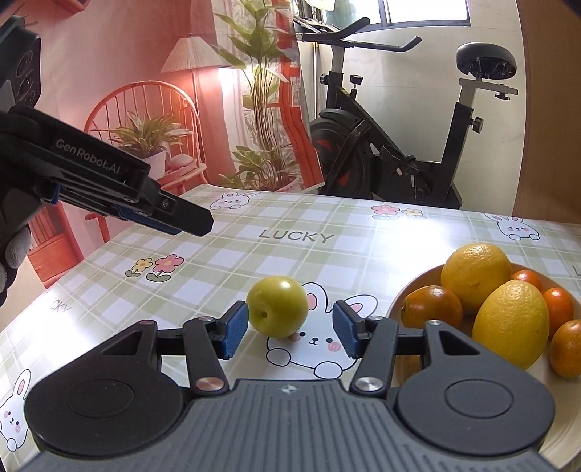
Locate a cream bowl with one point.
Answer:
(570, 410)

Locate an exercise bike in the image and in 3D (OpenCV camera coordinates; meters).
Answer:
(391, 152), at (0.321, -0.273, 0.771)

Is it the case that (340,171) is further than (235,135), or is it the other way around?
(340,171)

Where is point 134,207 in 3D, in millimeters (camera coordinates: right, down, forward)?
(-77, -16, 119)

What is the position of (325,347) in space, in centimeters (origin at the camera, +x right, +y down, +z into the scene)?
(2.7, 7.7, 18.3)

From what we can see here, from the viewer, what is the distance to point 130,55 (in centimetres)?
56.5

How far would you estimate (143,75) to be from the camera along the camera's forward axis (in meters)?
0.621

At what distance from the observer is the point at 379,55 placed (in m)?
1.023

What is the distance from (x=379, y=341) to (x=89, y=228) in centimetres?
86.2

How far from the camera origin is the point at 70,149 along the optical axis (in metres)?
0.081

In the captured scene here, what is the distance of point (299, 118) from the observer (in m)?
1.104

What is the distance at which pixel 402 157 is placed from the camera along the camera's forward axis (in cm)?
78.7

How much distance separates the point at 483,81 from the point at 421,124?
504 mm

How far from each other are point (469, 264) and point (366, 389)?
15.3 cm

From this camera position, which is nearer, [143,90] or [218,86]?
[143,90]

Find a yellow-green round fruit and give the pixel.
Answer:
(278, 307)

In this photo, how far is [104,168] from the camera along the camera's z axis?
3.72 inches

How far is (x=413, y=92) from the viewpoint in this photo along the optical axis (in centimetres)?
100.2

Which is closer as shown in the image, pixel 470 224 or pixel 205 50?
pixel 470 224

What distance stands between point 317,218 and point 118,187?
0.923 ft
